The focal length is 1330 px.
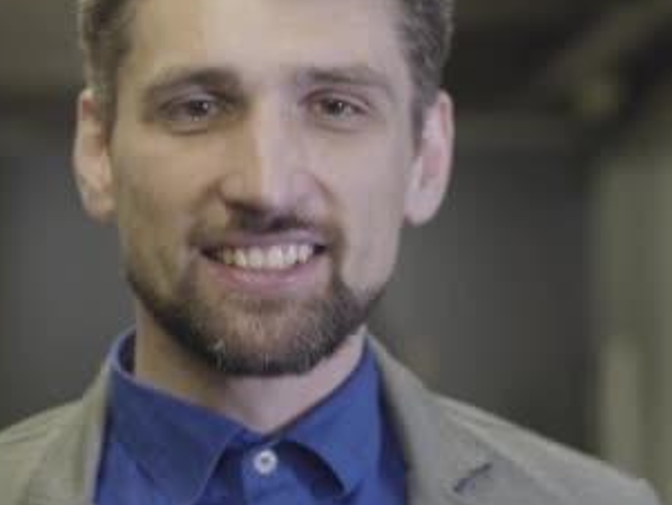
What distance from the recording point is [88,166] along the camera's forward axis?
1.35 m

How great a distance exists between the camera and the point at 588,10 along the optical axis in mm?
5636

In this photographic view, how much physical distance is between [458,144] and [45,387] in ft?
8.45

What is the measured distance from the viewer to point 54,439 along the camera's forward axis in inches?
53.3

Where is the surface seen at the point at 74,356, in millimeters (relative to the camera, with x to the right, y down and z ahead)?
(-1388, 551, 6983)

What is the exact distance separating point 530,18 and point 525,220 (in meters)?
1.77

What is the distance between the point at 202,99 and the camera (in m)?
1.21

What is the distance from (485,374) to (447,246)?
2.38 feet

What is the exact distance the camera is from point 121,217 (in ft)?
4.18

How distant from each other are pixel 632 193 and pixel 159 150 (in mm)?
5846

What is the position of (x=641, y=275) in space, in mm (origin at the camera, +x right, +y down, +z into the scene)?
(1488, 116, 6566)

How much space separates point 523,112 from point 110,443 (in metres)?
6.21

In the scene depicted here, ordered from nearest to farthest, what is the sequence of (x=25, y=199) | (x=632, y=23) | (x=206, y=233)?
(x=206, y=233), (x=632, y=23), (x=25, y=199)

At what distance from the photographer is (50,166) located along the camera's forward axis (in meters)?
6.90

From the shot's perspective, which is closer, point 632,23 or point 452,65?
point 632,23

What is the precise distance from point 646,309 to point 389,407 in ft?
17.3

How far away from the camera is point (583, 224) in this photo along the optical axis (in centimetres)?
735

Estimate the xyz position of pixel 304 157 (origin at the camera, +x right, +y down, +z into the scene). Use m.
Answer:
(-0.03, -0.09, 1.20)

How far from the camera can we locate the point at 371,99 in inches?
48.9

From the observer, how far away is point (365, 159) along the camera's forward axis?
1.23 m

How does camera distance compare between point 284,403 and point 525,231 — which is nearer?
point 284,403

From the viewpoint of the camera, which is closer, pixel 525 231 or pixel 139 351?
pixel 139 351

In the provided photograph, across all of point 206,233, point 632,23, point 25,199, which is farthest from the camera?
point 25,199
